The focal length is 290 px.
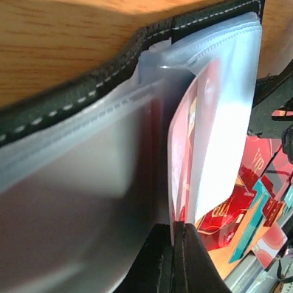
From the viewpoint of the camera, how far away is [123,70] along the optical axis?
7.5 cm

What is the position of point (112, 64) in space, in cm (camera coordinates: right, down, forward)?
(-0.9, -2.1, 7.5)

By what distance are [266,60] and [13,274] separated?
145 mm

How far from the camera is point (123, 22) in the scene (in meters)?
0.075

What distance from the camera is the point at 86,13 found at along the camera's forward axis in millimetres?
67

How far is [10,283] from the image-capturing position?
0.251 feet

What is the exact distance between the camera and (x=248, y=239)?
299 millimetres

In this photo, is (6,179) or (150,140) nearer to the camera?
(6,179)

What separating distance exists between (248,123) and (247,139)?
4.0 centimetres

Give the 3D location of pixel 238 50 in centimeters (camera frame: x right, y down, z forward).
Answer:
(3.4, -3.6, 10.5)

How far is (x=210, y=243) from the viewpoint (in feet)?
0.668

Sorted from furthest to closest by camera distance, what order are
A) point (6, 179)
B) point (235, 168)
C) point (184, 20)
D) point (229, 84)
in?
point (235, 168) > point (229, 84) > point (184, 20) > point (6, 179)

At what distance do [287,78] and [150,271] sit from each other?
0.383ft

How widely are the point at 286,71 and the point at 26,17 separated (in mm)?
126

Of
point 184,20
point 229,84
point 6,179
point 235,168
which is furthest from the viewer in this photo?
point 235,168

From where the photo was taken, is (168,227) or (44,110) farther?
(168,227)

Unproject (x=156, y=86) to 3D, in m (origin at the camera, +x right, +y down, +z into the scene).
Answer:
(0.003, -0.018, 0.086)

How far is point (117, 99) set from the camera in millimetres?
77

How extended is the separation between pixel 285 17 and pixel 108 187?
129mm

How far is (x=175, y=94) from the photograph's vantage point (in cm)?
9.2

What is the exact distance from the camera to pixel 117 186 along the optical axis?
92 millimetres

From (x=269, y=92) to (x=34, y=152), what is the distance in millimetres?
115
